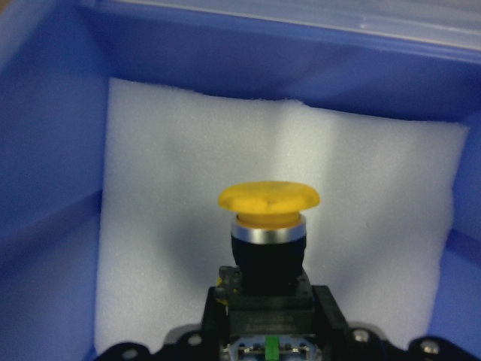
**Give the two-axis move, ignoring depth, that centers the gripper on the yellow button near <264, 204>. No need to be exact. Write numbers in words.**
zero centimetres to the left, five centimetres up

